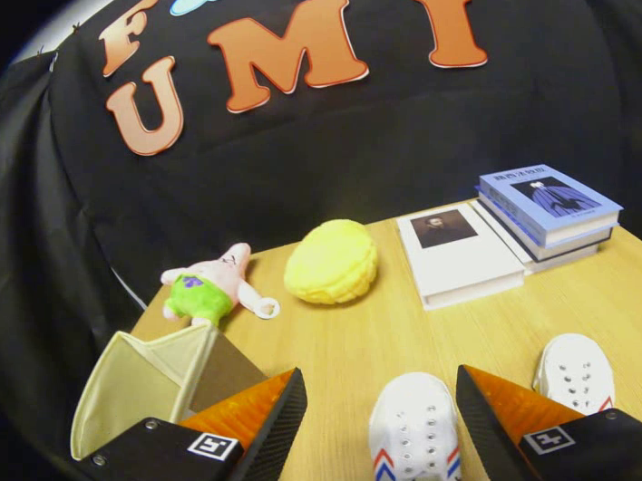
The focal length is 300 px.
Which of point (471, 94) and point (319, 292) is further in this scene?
point (471, 94)

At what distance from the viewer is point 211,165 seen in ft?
2.431

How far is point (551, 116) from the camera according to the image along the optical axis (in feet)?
1.799

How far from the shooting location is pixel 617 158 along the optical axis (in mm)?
536

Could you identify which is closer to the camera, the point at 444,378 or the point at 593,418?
the point at 593,418

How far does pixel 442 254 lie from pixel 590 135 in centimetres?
69.7

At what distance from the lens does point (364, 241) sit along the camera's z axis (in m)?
0.439

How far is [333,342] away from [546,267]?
0.339 metres

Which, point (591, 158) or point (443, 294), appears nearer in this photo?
point (443, 294)

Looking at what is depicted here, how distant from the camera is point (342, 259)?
41.6cm

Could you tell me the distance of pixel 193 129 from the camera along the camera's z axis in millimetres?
694

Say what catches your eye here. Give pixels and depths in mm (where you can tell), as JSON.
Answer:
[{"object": "yellow plush", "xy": [332, 262], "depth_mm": 416}, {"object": "white book", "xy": [457, 256], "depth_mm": 407}, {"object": "cream storage box", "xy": [140, 383]}, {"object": "pink plush star", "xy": [212, 285], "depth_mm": 494}]

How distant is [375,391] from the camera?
0.938 ft

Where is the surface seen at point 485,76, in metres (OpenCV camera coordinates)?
(0.373, -0.473, 0.539)

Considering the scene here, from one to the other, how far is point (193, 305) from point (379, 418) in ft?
1.216

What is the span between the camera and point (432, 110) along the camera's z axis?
2.003 ft

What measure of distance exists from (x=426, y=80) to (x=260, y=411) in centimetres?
74.6

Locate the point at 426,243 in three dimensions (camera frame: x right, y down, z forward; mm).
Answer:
(174, 5, 471)
